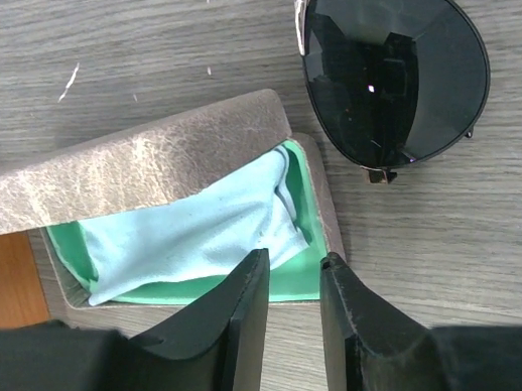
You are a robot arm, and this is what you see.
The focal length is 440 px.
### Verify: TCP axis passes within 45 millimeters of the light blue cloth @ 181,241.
nope

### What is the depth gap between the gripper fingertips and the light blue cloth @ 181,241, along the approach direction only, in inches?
1.4 inches

